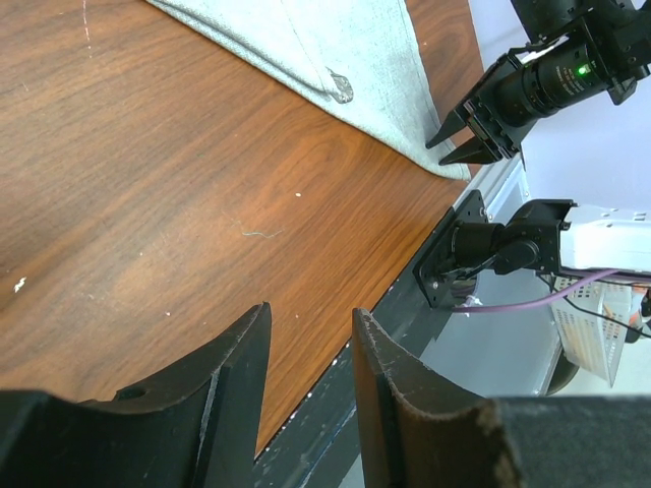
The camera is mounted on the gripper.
distance from camera to the point at (275, 135): 340 mm.
the point at (609, 19) depth estimate: 317 mm.
straight-line distance the point at (609, 19) to the point at (275, 135): 288 mm.
the point at (470, 387) depth: 622 mm.
